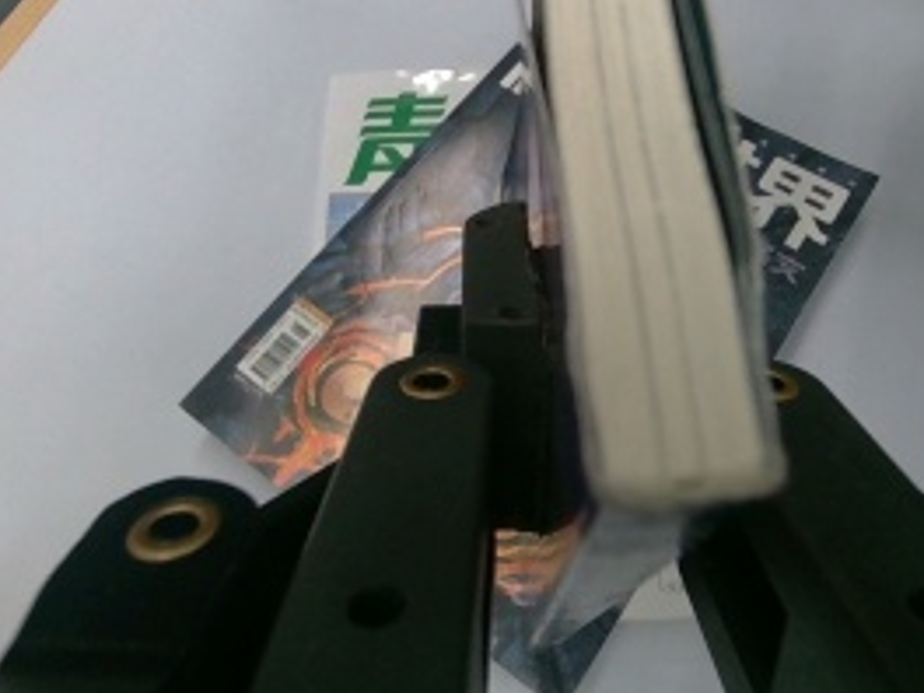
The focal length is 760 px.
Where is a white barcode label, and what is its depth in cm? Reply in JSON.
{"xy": [299, 330], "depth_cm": 31.6}
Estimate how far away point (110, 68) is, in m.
0.416
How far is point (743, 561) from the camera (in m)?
0.070
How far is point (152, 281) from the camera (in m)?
0.356
